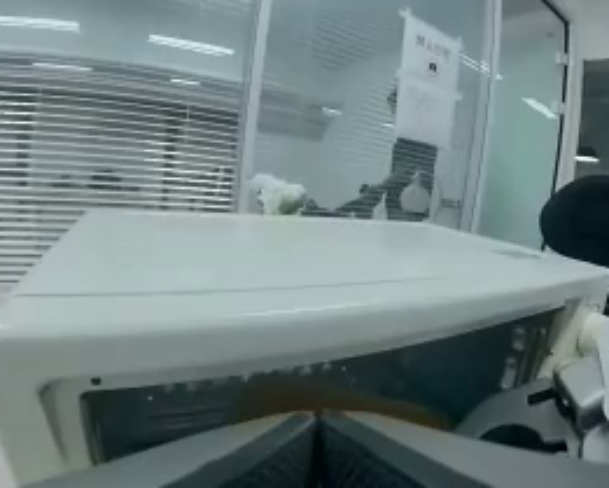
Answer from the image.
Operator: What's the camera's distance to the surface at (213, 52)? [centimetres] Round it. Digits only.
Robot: 84
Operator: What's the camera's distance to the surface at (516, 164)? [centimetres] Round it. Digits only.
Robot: 161
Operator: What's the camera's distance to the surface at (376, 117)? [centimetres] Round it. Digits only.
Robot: 111
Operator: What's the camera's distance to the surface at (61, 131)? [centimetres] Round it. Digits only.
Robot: 72
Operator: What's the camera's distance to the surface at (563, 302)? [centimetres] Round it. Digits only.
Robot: 23
